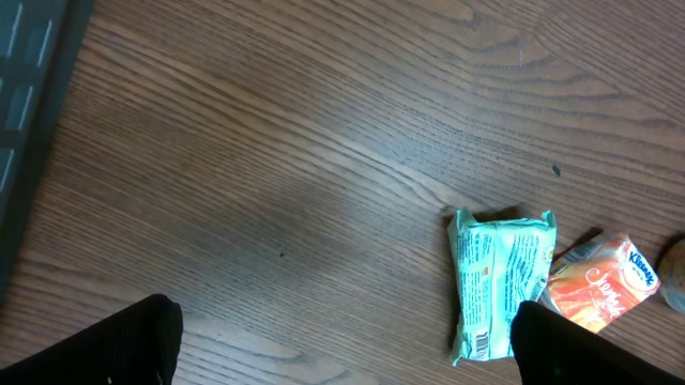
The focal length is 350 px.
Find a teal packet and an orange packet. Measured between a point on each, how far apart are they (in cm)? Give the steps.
Teal packet: pixel (503, 249), depth ≈ 23.4 cm
Orange packet: pixel (603, 276), depth ≈ 24.7 cm
Difference in the image plane ≈ 8.1 cm
Depth difference = 24.7 - 23.4 = 1.3 cm
Distance = √(difference in the image plane² + depth difference²) = √(8.1² + 1.3²) = 8.2 cm
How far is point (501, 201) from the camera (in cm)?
26.7
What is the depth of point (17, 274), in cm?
24.2
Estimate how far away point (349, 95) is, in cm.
24.8
